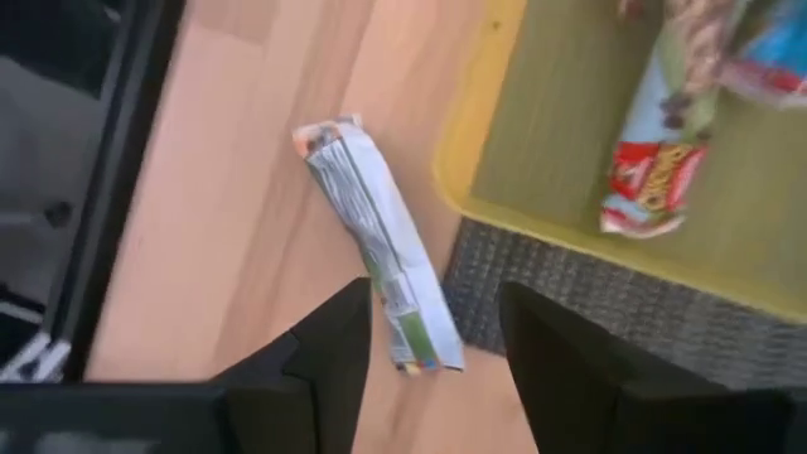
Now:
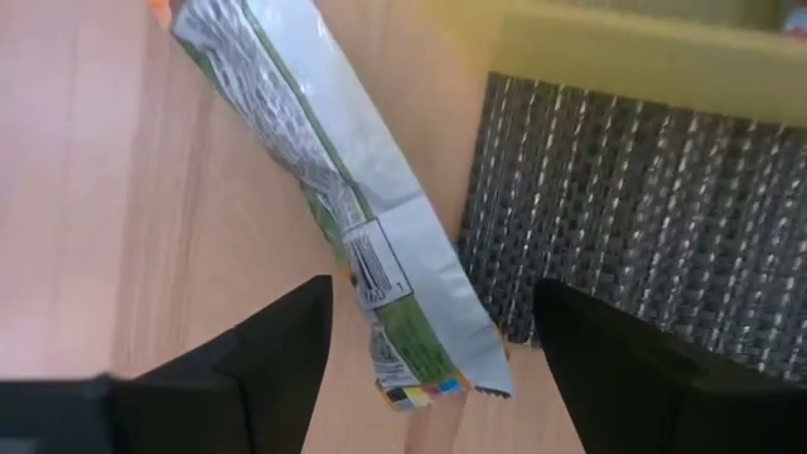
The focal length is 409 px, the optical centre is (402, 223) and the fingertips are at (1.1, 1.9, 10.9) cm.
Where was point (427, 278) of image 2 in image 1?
[427, 304]
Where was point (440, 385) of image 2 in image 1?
[426, 362]
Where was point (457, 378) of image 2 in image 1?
[434, 360]
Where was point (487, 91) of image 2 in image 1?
[461, 222]
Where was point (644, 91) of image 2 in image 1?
[539, 238]
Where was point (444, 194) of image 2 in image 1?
[438, 263]
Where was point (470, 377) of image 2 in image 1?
[442, 360]
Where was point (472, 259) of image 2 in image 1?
[449, 297]
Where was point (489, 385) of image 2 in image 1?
[452, 364]
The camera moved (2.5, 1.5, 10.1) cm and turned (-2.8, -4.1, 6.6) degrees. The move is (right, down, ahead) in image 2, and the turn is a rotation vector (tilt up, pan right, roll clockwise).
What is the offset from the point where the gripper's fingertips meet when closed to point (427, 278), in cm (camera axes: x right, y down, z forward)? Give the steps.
In image 1: (427, 304)
Lens distortion: small
Without the rotation = (427, 304) rotated by (2.8, 4.1, -6.6) degrees = (464, 279)
Disparity in x = 464 - 427 = 37 px
Pixels from centre = 464 - 402 = 62 px
Depth = (focal length * move right - pixels from centre * move ahead) / disparity = (409 * 2.5 - 62 * 10.1) / 37 = (1022.5 - 626.2) / 37 = 396.3 / 37 = 10.7 cm
Right of the camera = (x - centre x) * depth / focal length = (427 - 402) * 10.7 / 409 = 0.7 cm
Down from the camera = (y - centre y) * depth / focal length = (278 - 223) * 10.7 / 409 = 1.4 cm
Offset = (right, down, depth) - fingertips = (0.7, 1.4, 10.7) - (1.1, 1.9, 10.9) = (-0.4, -0.5, -0.2) cm
Would closing now pinch that exact spot? yes
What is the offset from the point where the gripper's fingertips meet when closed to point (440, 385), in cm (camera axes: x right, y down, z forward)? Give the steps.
In image 1: (426, 362)
Lens distortion: small
Without the rotation = (426, 362) rotated by (2.8, 4.1, -6.6) degrees = (470, 336)
Disparity in y = 336 - 385 = -49 px
Pixels from centre = 336 - 223 = 113 px
Depth = (focal length * move down - pixels from centre * move ahead) / disparity = (409 * 1.5 - 113 * 10.1) / (-49) = (613.5 - 1141.3) / (-49) = -527.8 / (-49) = 10.8 cm
Right of the camera = (x - centre x) * depth / focal length = (440 - 402) * 10.8 / 409 = 1.0 cm
Down from the camera = (y - centre y) * depth / focal length = (385 - 223) * 10.8 / 409 = 4.3 cm
Offset = (right, down, depth) - fingertips = (1.0, 4.3, 10.8) - (1.1, 1.9, 10.9) = (-0.1, 2.4, -0.1) cm
Would closing now pinch that exact spot? no
